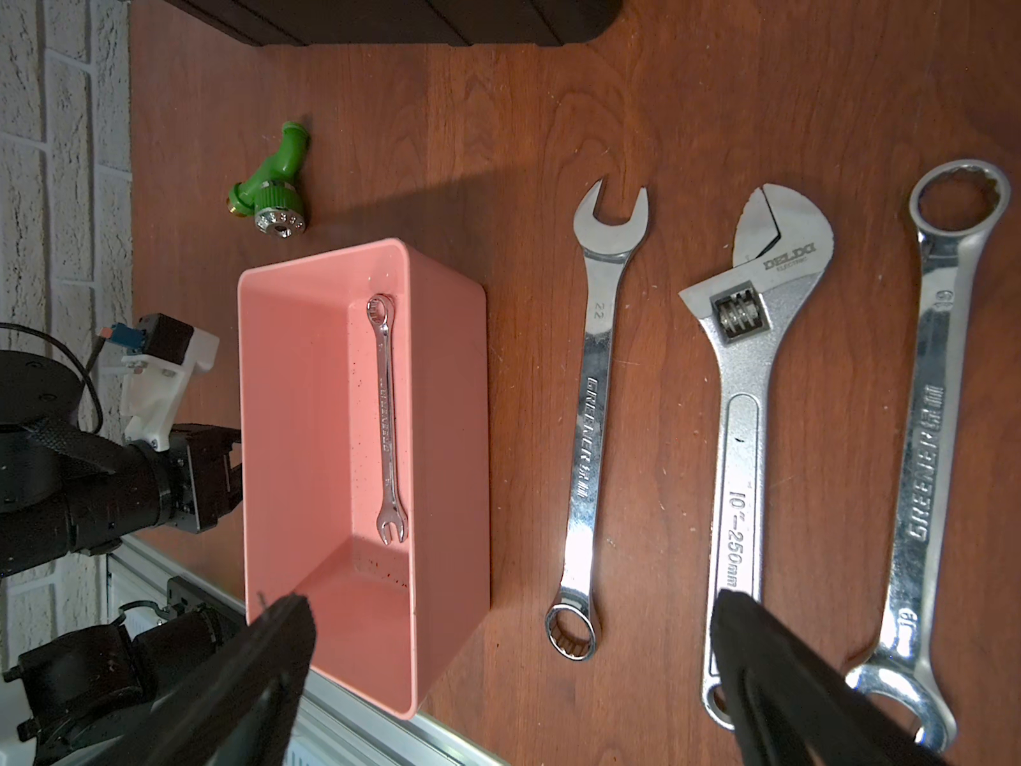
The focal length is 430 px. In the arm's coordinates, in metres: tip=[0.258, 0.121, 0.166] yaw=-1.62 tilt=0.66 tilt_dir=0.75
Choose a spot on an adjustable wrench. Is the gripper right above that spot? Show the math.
Adjustable wrench: at (746, 304)
Going straight down, the gripper lands at: (664, 474)
Offset right in the image ≈ 0.037 m
Offset up in the image ≈ 0.081 m
Image right, in the arm's axes = (cos(yaw), sin(yaw)) = (cos(-1.62), sin(-1.62)) = (-0.049, -0.999)
Image up, in the arm's axes = (-sin(yaw), cos(yaw)) = (0.999, -0.049)
Move = offset right × image right + offset up × image up = 0.037 × (-0.049, -0.999) + 0.081 × (0.999, -0.049) = (0.079, -0.041) m
Goal = tip + move = (0.258, 0.121) + (0.079, -0.041) = (0.337, 0.080) m
Distance to move = √(0.079² + (-0.041)²) = 0.089 m
Lined up (within 0.02 m)? 0.089 ≥ 0.02, so no
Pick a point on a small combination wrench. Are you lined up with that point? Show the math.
Small combination wrench: at (380, 309)
Going straight down, the gripper lands at: (664, 474)
Offset right in the image ≈ -0.215 m
Offset up in the image ≈ 0.094 m
Image right, in the arm's axes = (cos(yaw), sin(yaw)) = (cos(-1.62), sin(-1.62)) = (-0.049, -0.999)
Image up, in the arm's axes = (-sin(yaw), cos(yaw)) = (0.999, -0.049)
Move = offset right × image right + offset up × image up = -0.215 × (-0.049, -0.999) + 0.094 × (0.999, -0.049) = (0.104, 0.210) m
Goal = tip + move = (0.258, 0.121) + (0.104, 0.210) = (0.362, 0.331) m
Distance to move = √(0.104² + 0.210²) = 0.234 m
Lined up (within 0.02 m)? 0.234 ≥ 0.02, so no
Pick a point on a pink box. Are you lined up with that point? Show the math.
Pink box: at (380, 645)
Going straight down, the gripper lands at: (664, 474)
Offset right in the image ≈ -0.164 m
Offset up in the image ≈ -0.112 m
Image right, in the arm's axes = (cos(yaw), sin(yaw)) = (cos(-1.62), sin(-1.62)) = (-0.049, -0.999)
Image up, in the arm's axes = (-sin(yaw), cos(yaw)) = (0.999, -0.049)
Move = offset right × image right + offset up × image up = -0.164 × (-0.049, -0.999) + (-0.112) × (0.999, -0.049) = (-0.104, 0.169) m
Goal = tip + move = (0.258, 0.121) + (-0.104, 0.169) = (0.154, 0.290) m
Distance to move = √((-0.104)² + 0.169²) = 0.198 m
Lined up (within 0.02 m)? 0.198 ≥ 0.02, so no
